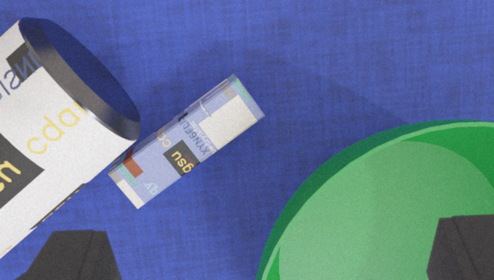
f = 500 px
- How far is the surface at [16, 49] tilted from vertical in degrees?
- 49°
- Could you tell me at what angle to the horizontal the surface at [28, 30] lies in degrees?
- 64°
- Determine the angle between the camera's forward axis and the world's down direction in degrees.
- 15°
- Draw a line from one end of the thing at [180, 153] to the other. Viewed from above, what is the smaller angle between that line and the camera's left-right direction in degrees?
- 36°
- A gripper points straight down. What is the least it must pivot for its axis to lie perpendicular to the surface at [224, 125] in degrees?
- 0°
